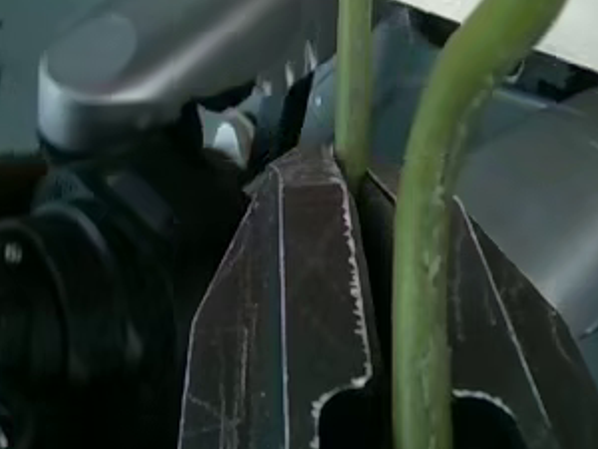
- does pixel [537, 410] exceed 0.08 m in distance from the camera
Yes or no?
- no
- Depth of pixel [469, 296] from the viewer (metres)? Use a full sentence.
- In this image, the depth of pixel [469, 296] is roughly 0.067 m.
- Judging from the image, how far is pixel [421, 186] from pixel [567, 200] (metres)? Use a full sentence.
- In the real scene, pixel [421, 186] and pixel [567, 200] are separated by 0.303 m, point to point.
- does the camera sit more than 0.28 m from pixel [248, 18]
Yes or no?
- yes
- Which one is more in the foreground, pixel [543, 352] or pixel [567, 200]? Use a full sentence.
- Of pixel [543, 352] and pixel [567, 200], the one in front from the camera's view is pixel [543, 352].
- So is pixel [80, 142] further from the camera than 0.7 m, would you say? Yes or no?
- no
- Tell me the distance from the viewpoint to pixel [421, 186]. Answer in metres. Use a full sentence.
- The picture puts pixel [421, 186] at a depth of 0.065 m.
